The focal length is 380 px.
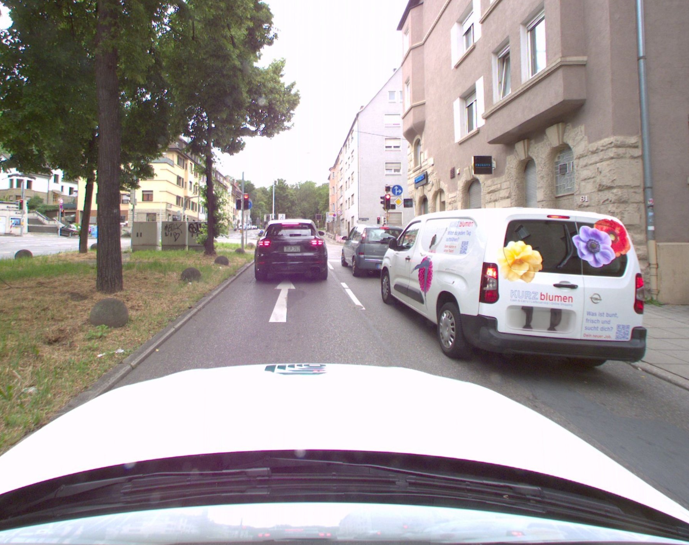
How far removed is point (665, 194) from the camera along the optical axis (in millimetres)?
8652

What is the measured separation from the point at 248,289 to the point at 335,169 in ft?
200

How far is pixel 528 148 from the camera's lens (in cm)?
1132

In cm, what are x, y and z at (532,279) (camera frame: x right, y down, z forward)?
(189, 4, 424)

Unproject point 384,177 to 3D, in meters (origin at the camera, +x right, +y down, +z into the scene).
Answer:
(4.07, -10.23, 40.96)

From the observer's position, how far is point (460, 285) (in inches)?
180

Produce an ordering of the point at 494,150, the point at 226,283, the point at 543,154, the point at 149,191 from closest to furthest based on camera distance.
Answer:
the point at 226,283
the point at 543,154
the point at 494,150
the point at 149,191

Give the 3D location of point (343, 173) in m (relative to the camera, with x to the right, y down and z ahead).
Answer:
(-0.36, -14.42, 54.30)

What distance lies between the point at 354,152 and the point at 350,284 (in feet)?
122

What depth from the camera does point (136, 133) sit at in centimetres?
845

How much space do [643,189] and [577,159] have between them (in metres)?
1.49

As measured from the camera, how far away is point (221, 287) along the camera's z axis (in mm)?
8597

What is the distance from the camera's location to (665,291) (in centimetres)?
864

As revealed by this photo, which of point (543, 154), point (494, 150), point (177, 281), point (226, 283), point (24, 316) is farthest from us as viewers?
point (494, 150)

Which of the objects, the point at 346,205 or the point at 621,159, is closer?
the point at 621,159

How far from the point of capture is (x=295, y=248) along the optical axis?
953 centimetres

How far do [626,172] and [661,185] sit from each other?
72 cm

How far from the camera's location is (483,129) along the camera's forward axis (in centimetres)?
1388

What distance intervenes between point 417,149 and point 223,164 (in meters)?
12.2

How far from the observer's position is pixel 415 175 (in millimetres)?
21624

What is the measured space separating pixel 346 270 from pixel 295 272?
3181mm

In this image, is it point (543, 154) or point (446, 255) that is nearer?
point (446, 255)
